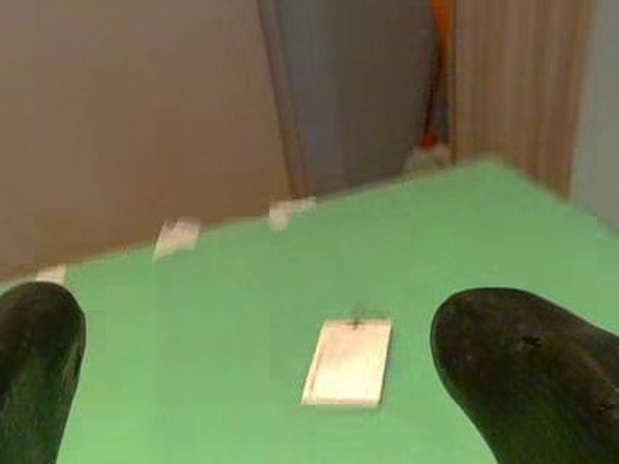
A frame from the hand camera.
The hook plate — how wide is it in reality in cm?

~4.7 centimetres

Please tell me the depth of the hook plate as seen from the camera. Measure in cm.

~37.8 centimetres

